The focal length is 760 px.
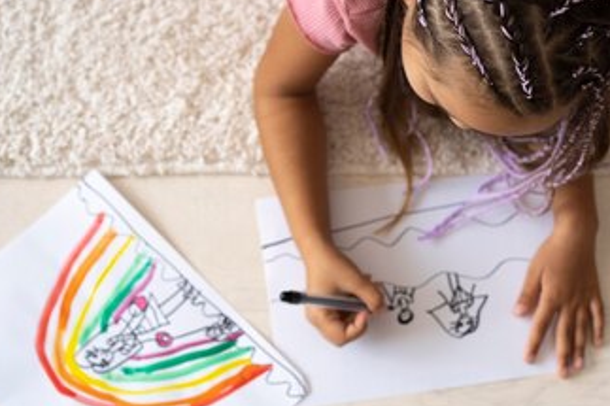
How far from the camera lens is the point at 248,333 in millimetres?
673

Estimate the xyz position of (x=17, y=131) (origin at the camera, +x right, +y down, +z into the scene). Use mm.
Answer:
(-257, -65, 739)

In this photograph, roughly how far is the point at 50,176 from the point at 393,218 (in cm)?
31

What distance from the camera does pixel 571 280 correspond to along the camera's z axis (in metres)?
0.64

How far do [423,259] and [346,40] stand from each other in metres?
0.21

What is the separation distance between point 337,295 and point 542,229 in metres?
0.20

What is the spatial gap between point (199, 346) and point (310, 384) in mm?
101

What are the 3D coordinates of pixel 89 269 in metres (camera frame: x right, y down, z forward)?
(-0.18, 0.06, 0.70)

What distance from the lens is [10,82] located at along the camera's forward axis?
75 cm

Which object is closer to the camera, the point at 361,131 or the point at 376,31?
the point at 376,31

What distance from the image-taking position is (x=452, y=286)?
0.67 metres

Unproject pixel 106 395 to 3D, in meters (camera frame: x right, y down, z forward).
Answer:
(-0.16, 0.16, 0.67)

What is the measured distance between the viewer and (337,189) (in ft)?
2.32

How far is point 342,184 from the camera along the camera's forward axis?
27.9 inches

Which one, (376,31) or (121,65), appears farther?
(121,65)

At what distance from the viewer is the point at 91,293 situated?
2.28 feet

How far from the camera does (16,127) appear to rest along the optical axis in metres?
0.74

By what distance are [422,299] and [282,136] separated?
188 millimetres

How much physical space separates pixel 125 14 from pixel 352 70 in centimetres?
22

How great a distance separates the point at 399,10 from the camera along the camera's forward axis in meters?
0.54
